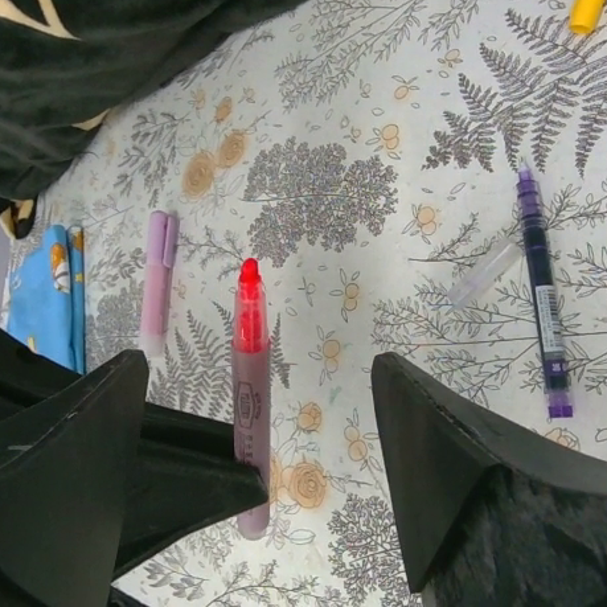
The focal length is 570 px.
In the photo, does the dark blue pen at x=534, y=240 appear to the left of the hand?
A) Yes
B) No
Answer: B
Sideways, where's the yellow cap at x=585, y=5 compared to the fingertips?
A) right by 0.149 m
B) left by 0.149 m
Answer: A
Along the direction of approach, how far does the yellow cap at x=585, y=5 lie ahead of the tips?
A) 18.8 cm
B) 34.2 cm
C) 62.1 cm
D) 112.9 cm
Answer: A
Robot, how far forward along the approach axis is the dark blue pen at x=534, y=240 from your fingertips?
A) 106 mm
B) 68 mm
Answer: A
